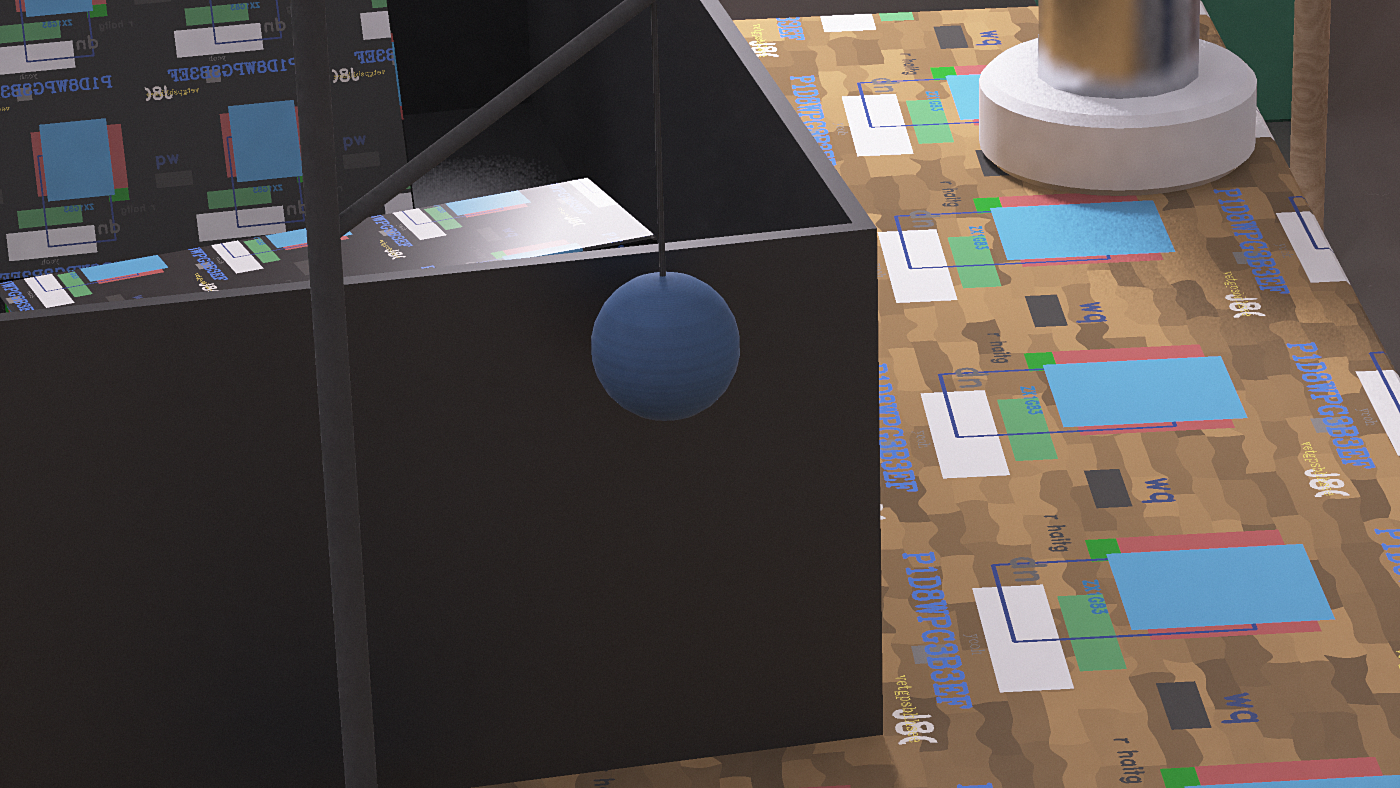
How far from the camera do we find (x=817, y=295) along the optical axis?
1262 mm

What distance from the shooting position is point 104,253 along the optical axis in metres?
1.60

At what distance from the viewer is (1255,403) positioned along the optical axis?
1549 millimetres

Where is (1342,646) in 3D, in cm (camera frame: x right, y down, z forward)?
(20.7, 8.2, 137.2)

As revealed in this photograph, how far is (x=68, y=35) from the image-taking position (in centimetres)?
161.1

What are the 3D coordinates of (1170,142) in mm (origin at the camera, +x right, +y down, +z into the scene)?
(192, -102, 1731)

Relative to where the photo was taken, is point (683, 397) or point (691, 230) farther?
point (691, 230)

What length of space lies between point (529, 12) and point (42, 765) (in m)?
0.64

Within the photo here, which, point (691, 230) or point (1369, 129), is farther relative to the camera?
point (1369, 129)

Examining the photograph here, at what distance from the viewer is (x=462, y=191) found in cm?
176.0

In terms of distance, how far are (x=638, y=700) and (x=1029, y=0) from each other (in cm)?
282.9

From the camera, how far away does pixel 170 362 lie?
1.23 metres

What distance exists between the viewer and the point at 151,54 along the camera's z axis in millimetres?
1615

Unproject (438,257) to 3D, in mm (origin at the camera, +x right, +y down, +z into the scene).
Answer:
(-80, -42, 1308)

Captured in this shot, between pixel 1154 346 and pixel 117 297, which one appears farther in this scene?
pixel 1154 346

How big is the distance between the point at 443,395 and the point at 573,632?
90 mm

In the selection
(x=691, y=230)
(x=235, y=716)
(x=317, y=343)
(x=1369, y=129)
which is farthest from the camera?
(x=1369, y=129)

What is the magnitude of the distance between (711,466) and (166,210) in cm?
39.9

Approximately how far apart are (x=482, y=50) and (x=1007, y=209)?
25.6 centimetres

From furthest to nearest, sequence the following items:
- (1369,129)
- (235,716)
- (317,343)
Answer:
(1369,129) > (235,716) > (317,343)

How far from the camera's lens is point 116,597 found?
1.25 metres

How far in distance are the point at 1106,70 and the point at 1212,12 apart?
1.99 metres

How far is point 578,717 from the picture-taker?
1.30 m
